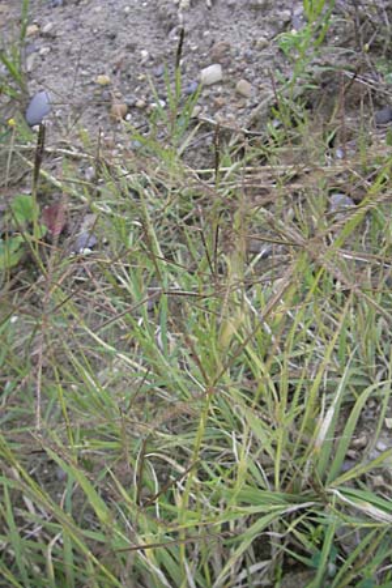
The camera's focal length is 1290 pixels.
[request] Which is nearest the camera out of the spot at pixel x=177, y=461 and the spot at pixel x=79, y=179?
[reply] the spot at pixel x=177, y=461
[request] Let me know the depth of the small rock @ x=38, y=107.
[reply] 1.45 metres
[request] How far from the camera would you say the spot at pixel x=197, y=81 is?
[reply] 1.44 metres
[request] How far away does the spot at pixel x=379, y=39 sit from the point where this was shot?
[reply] 1.42 metres
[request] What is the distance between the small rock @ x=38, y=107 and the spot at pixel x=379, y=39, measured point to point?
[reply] 0.39 metres
